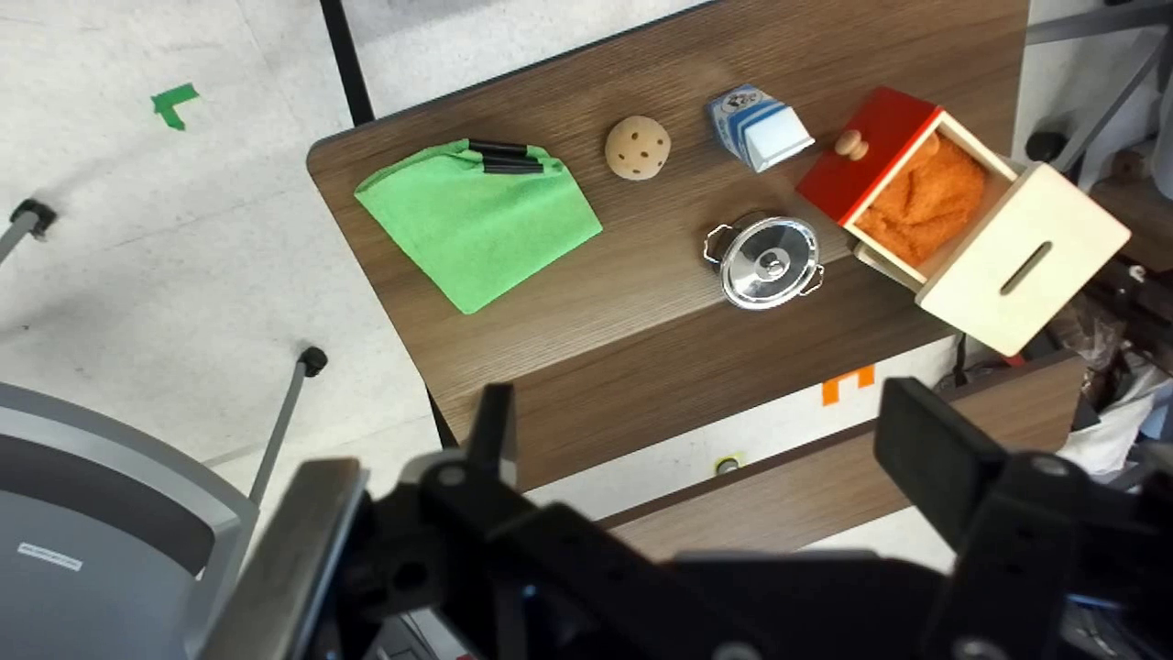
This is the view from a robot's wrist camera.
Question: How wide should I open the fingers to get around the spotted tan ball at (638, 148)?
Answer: Approximately 0.050 meters

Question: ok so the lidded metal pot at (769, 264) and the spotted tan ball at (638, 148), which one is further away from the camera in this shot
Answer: The lidded metal pot

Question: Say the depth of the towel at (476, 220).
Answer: Approximately 0.574 meters

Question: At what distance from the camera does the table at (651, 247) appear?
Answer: Approximately 0.629 meters

